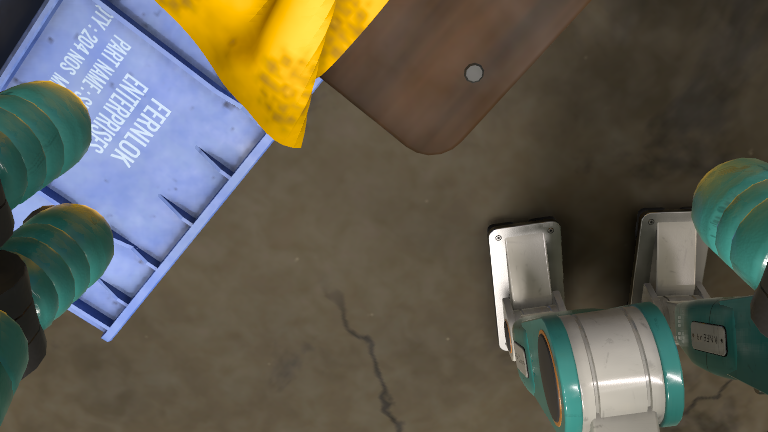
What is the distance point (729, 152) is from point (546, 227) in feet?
0.852

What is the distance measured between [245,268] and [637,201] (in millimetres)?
547

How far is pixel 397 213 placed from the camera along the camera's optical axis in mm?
994

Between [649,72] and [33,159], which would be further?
[649,72]

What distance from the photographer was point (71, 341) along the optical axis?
3.497 feet

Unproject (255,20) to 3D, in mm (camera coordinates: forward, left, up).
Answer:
(337, 59, 90)

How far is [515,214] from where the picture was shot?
99.8 centimetres

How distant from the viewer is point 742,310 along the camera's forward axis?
715 millimetres

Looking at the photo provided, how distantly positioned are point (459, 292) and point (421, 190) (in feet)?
0.551

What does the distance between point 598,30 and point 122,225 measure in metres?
0.602

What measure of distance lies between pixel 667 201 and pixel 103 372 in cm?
84.8

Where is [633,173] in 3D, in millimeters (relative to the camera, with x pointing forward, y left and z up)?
(977, -334, 57)

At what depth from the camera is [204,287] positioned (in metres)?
1.034

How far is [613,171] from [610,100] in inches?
3.87

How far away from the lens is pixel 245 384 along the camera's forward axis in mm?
1103

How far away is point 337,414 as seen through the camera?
3.704 ft

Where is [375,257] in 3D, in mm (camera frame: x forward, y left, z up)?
(1020, 12, -58)

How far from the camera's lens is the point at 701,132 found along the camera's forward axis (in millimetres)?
956

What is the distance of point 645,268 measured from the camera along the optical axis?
3.310ft

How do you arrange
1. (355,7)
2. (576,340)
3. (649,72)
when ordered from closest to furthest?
1. (355,7)
2. (576,340)
3. (649,72)

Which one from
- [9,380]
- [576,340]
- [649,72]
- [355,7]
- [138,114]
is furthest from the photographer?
[649,72]

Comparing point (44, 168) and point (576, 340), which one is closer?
point (44, 168)

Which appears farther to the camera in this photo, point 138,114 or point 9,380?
point 138,114
